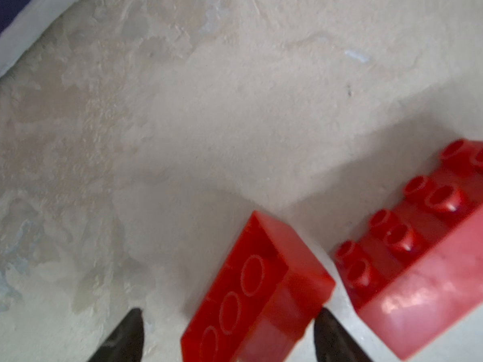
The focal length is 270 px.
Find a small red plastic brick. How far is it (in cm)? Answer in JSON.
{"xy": [258, 308], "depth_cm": 8.6}
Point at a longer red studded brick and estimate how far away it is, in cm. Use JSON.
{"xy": [475, 240], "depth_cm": 7.3}
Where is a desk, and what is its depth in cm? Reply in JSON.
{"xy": [233, 77], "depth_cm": 10.9}
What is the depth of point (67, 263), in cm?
13.4
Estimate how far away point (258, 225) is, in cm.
10.5
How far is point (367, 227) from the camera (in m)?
0.106
